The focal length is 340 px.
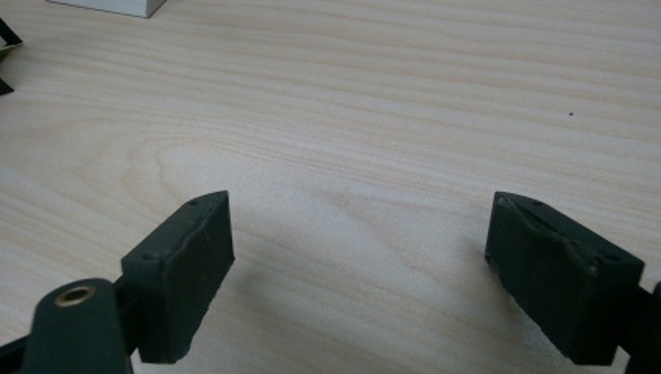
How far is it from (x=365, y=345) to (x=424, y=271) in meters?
0.028

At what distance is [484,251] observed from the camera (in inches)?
4.11

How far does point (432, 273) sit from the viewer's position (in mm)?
102

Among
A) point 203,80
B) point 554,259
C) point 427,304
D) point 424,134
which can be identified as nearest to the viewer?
point 554,259

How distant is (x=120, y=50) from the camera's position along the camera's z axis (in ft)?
0.567

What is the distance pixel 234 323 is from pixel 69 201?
8.2 cm

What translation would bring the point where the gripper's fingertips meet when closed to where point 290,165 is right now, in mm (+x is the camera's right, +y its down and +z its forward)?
(-24, -14, 15)

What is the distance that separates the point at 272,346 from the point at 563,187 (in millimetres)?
107

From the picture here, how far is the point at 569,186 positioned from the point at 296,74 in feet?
0.378

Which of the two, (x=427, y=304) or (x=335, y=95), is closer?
(x=427, y=304)

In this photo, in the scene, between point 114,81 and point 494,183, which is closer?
point 494,183

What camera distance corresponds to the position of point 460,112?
134 mm

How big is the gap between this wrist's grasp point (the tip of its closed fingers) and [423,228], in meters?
0.023

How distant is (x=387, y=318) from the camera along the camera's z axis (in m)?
0.097

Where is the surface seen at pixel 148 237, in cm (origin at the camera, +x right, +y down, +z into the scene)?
(-3.5, 1.0, 6.6)

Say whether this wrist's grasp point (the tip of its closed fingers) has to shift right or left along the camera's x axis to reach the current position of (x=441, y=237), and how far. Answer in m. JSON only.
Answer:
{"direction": "right", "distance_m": 0.027}

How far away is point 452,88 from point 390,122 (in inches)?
1.27

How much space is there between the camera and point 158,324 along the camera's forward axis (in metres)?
0.061

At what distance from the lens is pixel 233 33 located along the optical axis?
0.173m

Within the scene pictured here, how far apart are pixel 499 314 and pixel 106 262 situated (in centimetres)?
12.4

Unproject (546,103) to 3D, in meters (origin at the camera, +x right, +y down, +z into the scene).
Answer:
(0.085, -0.033, 0.133)

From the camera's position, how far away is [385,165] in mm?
124

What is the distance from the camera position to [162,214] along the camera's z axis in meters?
0.120

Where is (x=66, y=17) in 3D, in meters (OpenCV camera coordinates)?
(-0.151, -0.097, 0.193)

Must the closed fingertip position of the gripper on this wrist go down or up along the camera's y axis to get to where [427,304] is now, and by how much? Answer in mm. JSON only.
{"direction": "down", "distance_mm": 28}

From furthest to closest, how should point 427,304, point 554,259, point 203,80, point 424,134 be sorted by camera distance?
1. point 203,80
2. point 424,134
3. point 427,304
4. point 554,259

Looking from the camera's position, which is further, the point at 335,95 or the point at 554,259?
the point at 335,95
